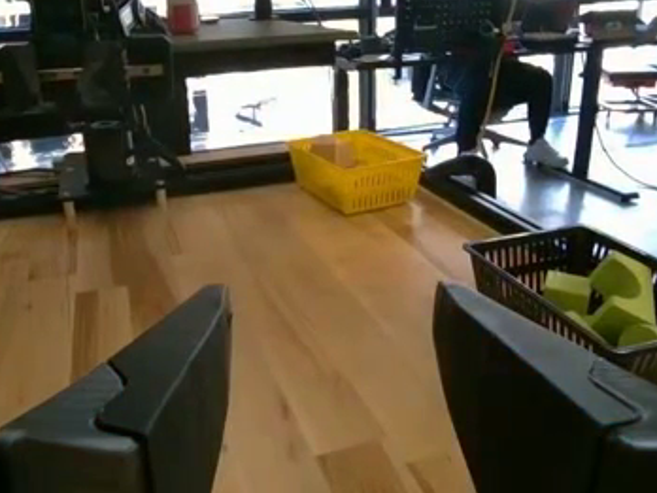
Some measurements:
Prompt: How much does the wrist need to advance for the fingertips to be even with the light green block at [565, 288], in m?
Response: 0.291 m

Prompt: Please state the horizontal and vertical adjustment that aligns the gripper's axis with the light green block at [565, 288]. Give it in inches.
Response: right by 7.5 in, down by 6.0 in

